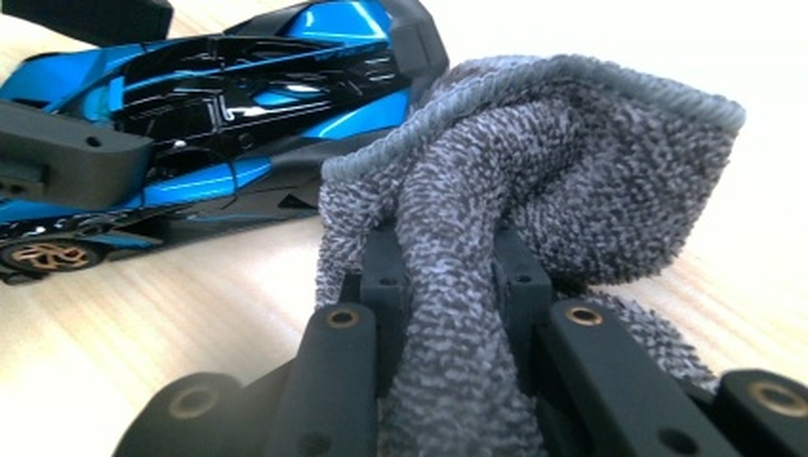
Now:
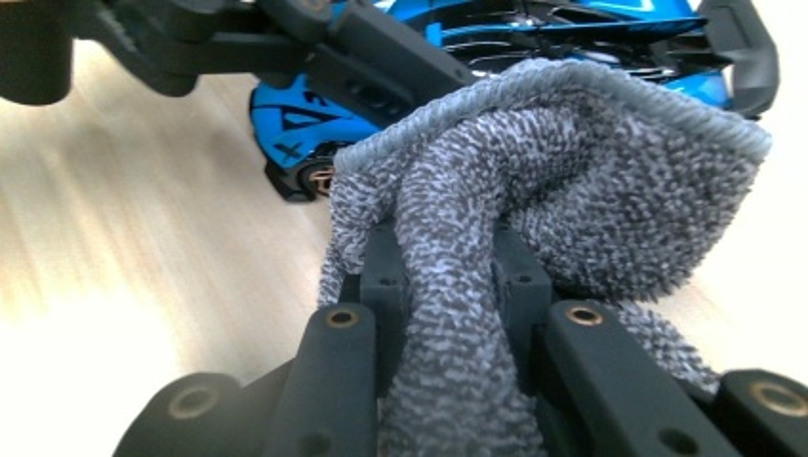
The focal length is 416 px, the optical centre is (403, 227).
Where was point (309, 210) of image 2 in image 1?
[36, 290]
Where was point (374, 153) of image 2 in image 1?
moved
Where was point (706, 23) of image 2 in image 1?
[394, 42]
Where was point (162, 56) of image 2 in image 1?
moved
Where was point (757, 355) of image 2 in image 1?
hidden
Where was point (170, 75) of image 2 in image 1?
moved
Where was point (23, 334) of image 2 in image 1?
out of view
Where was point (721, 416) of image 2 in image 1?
on the gripper
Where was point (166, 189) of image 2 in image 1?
out of view
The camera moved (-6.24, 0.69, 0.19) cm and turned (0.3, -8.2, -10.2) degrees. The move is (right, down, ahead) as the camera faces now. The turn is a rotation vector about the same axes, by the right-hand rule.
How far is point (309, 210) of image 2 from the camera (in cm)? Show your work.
Match in image 1: (36, 290)
Lens distortion: small
Without the rotation = (36, 290) rotated by (-0.3, 8.2, 10.2) degrees = (126, 231)
Parallax in x = 126 - 309 = -183 px
Pixels from centre = 126 - 403 = -277 px
Depth = (focal length * move right - pixels from centre * move ahead) / parallax = (416 * (-6.24) - (-277) * 0.19) / (-183) = (-2595.84 - (-52.63)) / (-183) = -2543.21 / (-183) = 13.9 cm
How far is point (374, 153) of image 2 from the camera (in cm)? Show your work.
Match in image 1: it moved, so can't triangulate
Depth: about 8.2 cm
